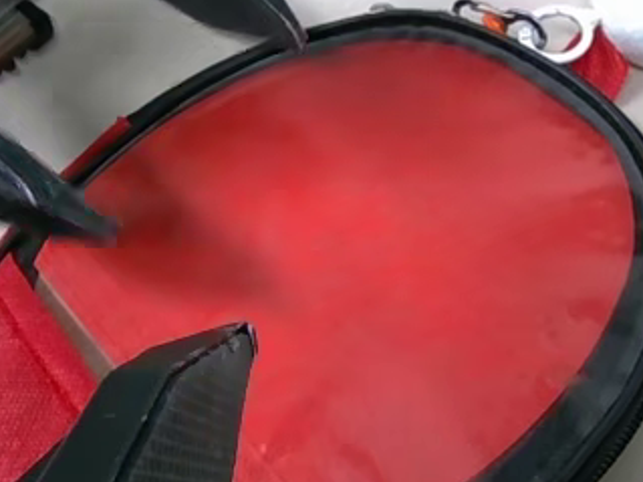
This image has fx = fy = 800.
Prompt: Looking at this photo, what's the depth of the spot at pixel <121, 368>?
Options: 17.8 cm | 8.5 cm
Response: 8.5 cm

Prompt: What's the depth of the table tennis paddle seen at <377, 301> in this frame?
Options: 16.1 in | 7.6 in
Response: 7.6 in

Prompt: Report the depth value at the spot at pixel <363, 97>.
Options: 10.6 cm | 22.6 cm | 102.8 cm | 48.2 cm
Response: 22.6 cm

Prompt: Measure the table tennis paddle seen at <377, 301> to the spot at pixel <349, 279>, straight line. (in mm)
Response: 10 mm

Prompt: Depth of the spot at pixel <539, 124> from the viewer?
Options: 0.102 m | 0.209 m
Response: 0.209 m

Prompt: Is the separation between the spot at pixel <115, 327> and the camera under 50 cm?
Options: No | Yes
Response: Yes

